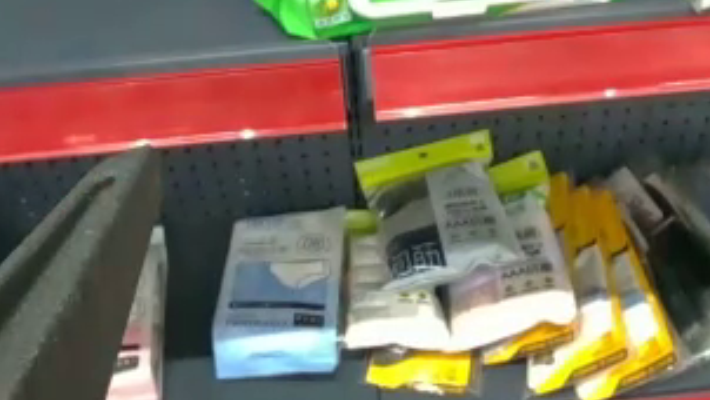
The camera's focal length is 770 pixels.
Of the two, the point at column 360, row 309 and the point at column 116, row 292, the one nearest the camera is the point at column 116, row 292.
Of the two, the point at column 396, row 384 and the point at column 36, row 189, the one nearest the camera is the point at column 396, row 384.
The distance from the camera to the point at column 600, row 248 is 79.0 centimetres.
